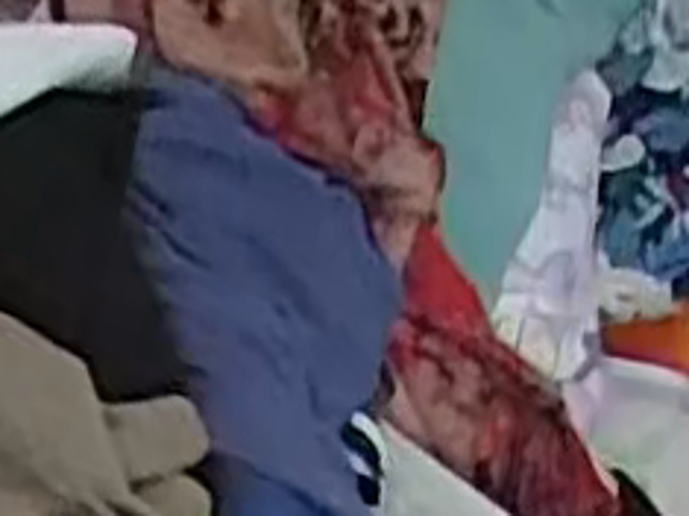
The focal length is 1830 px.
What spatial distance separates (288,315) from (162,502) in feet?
0.47

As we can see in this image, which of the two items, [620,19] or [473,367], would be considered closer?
[473,367]

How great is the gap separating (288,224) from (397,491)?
119 mm

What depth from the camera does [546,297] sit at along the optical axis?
909mm

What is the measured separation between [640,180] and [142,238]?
0.40 m

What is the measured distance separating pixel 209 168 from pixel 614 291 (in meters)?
0.31

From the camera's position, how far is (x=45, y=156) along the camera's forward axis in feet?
2.28

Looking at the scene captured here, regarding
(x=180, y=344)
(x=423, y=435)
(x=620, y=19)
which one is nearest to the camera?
(x=180, y=344)

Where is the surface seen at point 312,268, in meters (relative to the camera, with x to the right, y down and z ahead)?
(-0.013, 0.004, 0.756)

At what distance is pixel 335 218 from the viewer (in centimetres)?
77.8

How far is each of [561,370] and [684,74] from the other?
223mm

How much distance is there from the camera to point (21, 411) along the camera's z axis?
58.0 cm

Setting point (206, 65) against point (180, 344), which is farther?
point (206, 65)

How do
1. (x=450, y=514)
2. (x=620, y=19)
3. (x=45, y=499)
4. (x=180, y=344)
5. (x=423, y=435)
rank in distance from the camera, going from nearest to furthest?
(x=45, y=499), (x=180, y=344), (x=450, y=514), (x=423, y=435), (x=620, y=19)

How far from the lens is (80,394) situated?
0.59 meters

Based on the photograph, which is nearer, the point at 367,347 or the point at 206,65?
the point at 367,347

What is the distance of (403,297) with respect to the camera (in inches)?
32.41

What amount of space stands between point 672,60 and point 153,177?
1.374 ft

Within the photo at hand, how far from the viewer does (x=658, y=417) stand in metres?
1.00

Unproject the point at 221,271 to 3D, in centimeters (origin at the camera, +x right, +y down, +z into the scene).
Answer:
(-4.9, 0.5, 73.1)

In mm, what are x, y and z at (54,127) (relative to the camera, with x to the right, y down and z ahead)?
(-111, -50, 708)

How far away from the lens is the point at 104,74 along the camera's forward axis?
772 mm

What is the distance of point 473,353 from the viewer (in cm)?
84.7
